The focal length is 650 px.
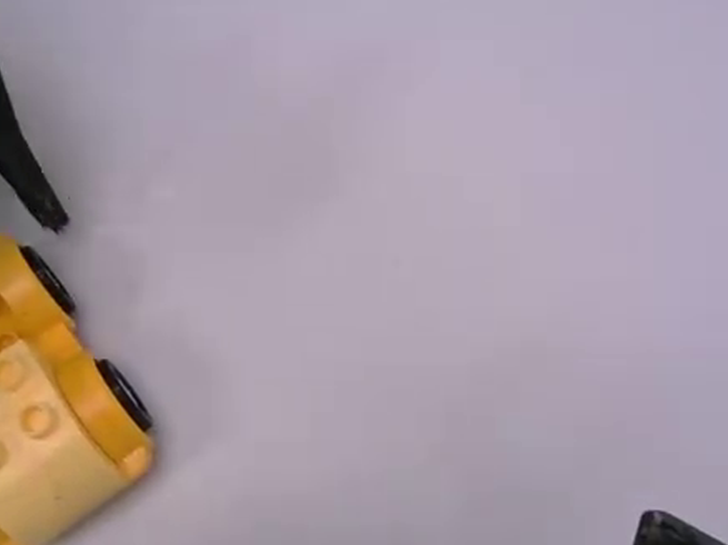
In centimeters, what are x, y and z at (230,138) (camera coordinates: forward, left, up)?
(24.6, 5.1, 5.0)

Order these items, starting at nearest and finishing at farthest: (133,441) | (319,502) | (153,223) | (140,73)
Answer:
1. (133,441)
2. (319,502)
3. (153,223)
4. (140,73)

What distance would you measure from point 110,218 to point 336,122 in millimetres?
92

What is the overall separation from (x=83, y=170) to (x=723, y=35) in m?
0.264

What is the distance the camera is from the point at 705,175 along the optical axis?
0.262 meters

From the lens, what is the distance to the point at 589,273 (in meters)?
0.241

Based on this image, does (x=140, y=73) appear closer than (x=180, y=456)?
No

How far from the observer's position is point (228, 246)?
0.756 feet

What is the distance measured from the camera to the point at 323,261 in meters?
0.232

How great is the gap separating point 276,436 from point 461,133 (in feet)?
0.439

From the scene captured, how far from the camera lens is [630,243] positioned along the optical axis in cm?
24.7

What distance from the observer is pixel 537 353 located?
0.228m

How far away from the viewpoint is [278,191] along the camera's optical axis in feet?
0.789

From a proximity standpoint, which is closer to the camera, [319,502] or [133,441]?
[133,441]

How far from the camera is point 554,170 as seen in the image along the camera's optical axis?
10.05 inches

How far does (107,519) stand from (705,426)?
7.83 inches

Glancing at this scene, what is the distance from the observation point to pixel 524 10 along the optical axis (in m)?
0.282

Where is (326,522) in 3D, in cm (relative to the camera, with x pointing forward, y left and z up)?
(20.0, 1.2, -7.9)

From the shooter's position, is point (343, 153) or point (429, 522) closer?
point (429, 522)

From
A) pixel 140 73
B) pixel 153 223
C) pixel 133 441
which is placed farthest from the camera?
pixel 140 73

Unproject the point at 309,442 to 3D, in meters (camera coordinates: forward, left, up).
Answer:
(0.209, 0.018, -0.055)

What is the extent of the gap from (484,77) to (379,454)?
15.4 centimetres

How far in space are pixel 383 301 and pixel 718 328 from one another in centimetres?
11.9
